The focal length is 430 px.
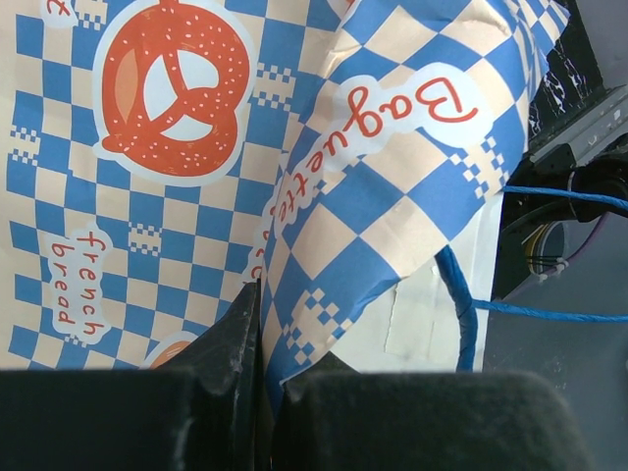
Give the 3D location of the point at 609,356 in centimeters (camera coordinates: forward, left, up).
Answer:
(65.8, -42.7, -17.7)

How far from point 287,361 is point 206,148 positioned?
183 millimetres

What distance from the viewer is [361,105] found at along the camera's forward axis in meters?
0.098

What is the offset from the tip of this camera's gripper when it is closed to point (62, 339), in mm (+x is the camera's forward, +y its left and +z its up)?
(142, 165, -56)

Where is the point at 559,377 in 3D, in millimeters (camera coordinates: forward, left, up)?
(598, -326, -190)

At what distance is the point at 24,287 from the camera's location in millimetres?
278

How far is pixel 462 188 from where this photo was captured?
0.089 metres

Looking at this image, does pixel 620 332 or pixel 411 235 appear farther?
pixel 620 332

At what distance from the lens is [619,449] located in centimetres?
66.5

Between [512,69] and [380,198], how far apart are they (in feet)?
0.136

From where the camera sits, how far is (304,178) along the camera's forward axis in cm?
10.1

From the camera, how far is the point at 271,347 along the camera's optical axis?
0.296ft

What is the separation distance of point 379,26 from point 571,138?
2.054 ft

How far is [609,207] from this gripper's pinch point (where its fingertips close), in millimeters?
459

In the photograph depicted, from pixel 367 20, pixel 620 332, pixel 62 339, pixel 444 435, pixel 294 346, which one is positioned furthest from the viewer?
pixel 620 332

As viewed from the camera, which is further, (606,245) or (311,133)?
(606,245)

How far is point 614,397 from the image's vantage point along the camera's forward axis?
2.171ft

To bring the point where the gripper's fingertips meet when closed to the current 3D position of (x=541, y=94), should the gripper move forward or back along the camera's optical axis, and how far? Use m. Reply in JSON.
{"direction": "forward", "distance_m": 0.445}

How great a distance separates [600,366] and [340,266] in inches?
27.95

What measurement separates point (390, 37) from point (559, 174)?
0.513m

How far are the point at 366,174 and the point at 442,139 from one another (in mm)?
17

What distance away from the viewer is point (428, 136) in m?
0.091

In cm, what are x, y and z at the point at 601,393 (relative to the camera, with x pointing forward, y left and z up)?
(64.5, -40.8, -22.7)

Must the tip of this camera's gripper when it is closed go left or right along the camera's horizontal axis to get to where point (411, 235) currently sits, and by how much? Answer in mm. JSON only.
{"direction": "right", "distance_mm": 37}

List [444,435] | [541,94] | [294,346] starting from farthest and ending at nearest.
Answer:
[541,94], [294,346], [444,435]

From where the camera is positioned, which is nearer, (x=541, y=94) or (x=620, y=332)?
(x=541, y=94)

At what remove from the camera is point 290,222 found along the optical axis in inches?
3.95
